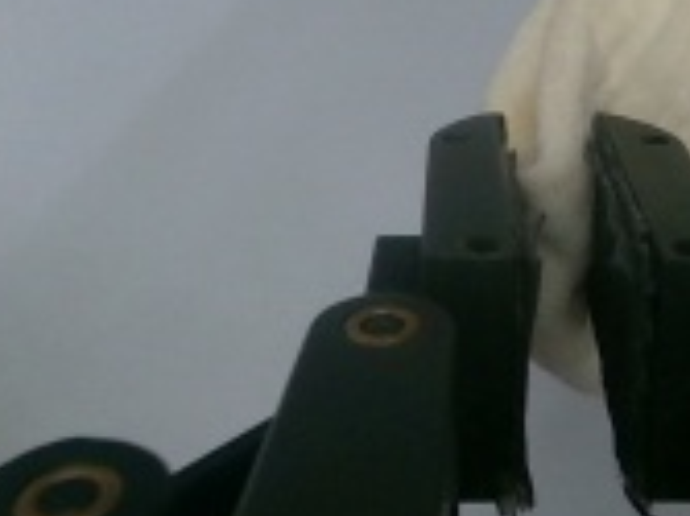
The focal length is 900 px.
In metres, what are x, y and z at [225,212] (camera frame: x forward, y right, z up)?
(0.233, -0.029, 0.012)

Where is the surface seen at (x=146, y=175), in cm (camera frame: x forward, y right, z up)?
(23.6, -4.9, 2.1)

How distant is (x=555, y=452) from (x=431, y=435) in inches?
6.40

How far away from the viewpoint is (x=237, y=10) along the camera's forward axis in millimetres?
239

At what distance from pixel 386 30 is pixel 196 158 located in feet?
0.193

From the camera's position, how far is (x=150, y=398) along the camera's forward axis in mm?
229

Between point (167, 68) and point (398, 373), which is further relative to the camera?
point (167, 68)

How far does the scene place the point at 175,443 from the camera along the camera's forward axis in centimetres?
22.6

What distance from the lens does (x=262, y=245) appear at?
0.231m

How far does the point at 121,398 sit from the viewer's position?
0.752 ft

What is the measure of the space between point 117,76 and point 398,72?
7.2 cm

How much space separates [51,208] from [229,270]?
0.047 metres

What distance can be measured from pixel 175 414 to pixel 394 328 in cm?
15.9

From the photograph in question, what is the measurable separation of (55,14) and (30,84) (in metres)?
0.020

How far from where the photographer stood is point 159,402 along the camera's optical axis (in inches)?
8.99

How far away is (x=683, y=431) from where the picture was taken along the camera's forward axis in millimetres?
82

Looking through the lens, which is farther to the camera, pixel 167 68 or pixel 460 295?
pixel 167 68

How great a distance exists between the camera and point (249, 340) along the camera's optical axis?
228mm

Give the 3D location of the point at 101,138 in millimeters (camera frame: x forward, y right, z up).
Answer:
(238, -60, 31)

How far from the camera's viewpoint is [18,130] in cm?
24.1
